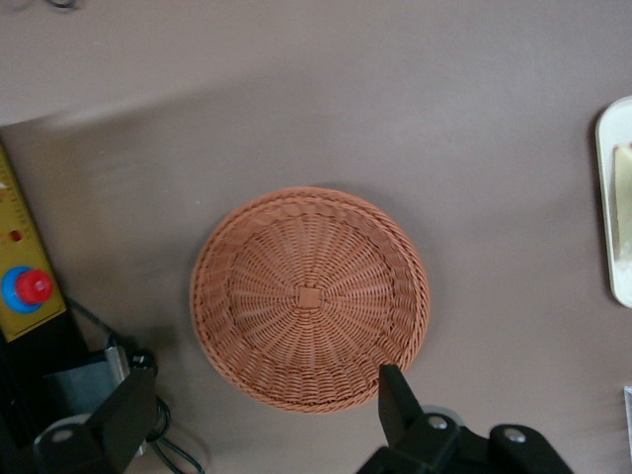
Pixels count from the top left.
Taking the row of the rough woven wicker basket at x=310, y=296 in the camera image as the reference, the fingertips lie below it.
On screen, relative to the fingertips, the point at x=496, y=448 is lower.
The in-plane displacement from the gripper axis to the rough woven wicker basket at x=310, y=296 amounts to 0.1in to the right and 3.0in down.
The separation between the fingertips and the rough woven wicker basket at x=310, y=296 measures 13.6in.
